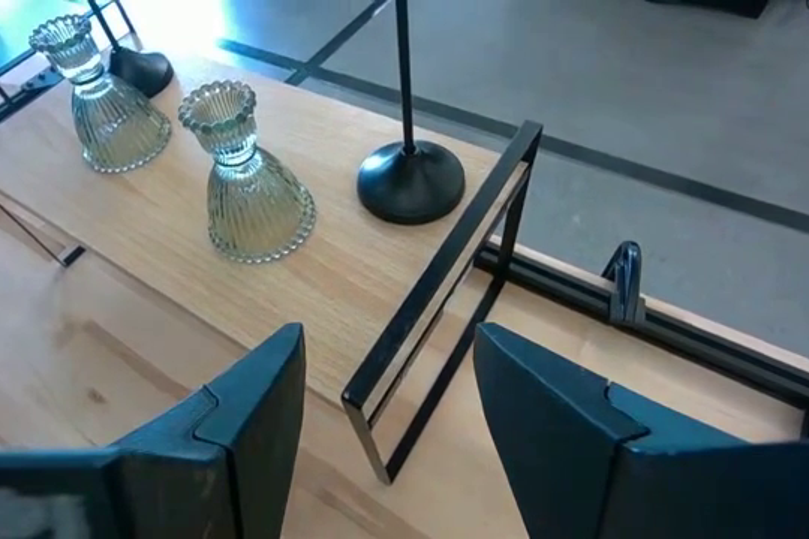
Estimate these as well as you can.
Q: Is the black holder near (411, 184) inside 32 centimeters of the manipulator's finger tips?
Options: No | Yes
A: Yes
